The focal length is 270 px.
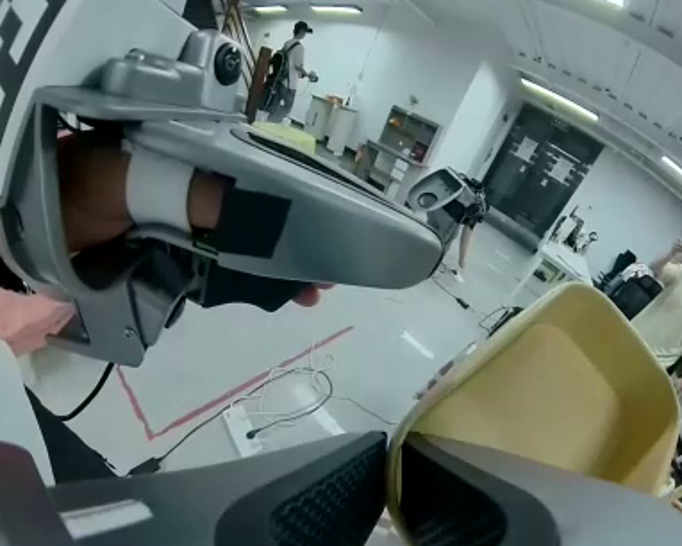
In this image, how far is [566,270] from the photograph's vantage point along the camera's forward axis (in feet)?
6.129

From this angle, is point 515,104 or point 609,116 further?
point 515,104

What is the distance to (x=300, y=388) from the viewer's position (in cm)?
123.2

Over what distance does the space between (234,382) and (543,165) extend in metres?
6.058

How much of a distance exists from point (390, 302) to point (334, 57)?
457.7cm

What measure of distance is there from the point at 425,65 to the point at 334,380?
416.8cm

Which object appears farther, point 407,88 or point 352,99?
point 352,99

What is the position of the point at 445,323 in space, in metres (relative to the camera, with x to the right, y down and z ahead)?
(0.805, 0.391, 1.955)

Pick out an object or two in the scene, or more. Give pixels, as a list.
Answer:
- container (577, 393)

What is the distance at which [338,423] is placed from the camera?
1118 millimetres

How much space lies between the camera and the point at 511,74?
330.8 cm

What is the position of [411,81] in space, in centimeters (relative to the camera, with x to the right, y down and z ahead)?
(89.2, -279.8, 342.8)

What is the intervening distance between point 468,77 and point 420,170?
56.35 inches

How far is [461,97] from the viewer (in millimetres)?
3052

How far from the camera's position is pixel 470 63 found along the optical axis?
2862 mm

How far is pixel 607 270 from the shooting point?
11.863 feet

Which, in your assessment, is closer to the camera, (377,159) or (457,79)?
(457,79)

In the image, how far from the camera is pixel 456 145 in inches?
145.26
